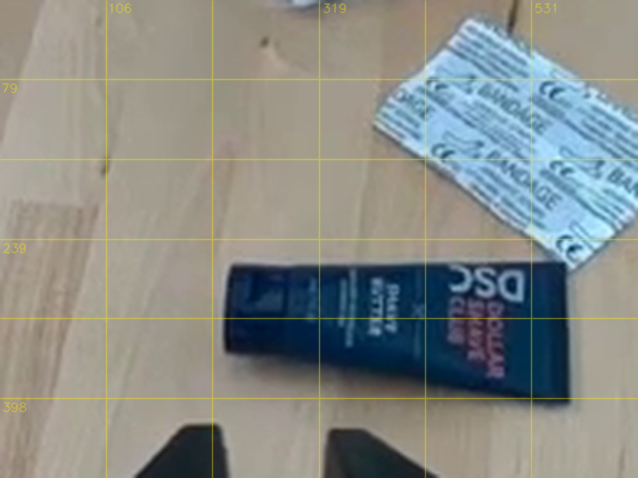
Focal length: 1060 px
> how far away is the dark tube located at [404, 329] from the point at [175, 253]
0.089 metres.
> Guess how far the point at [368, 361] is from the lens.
0.319 metres.
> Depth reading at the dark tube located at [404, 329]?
0.319 metres.
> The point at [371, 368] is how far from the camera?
0.321 metres.
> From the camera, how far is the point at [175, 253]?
0.364 metres.
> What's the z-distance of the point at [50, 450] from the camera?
0.336 metres.
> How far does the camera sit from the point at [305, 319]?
0.319 metres.
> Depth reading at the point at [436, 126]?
0.370 metres.
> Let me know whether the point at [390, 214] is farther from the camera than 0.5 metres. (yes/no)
No.
